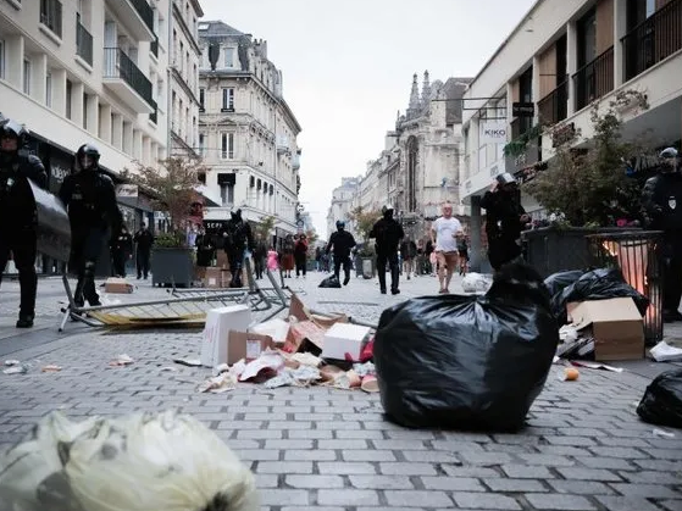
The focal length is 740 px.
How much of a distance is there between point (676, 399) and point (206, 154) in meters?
67.9

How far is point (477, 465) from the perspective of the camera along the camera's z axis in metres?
3.10

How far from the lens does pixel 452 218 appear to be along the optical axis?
15.1 meters

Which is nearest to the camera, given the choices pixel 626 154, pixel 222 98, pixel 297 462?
pixel 297 462

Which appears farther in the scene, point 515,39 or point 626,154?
point 515,39

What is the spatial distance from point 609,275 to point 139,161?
30.2 m

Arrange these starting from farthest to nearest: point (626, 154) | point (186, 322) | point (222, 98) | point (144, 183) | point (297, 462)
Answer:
point (222, 98) → point (144, 183) → point (626, 154) → point (186, 322) → point (297, 462)

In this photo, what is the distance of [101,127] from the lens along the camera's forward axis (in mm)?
29988

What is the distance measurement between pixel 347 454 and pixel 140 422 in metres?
1.72

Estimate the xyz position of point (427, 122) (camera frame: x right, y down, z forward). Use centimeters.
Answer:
(905, -1387, 7704)

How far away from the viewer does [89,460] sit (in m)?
1.56

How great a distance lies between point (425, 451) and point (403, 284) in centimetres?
2098

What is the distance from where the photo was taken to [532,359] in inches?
145

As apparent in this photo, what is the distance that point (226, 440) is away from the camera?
11.4ft

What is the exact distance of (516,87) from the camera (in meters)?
28.1

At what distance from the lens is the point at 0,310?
1024 cm

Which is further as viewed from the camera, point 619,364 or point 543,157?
point 543,157

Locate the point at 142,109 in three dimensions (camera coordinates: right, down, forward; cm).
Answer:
(-899, -662, 3355)

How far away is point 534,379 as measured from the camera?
3.70m

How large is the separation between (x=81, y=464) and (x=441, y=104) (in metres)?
76.3

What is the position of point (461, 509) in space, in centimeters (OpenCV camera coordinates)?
(42, 88, 255)

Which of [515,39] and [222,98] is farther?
[222,98]

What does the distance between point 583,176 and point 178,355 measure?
8781mm
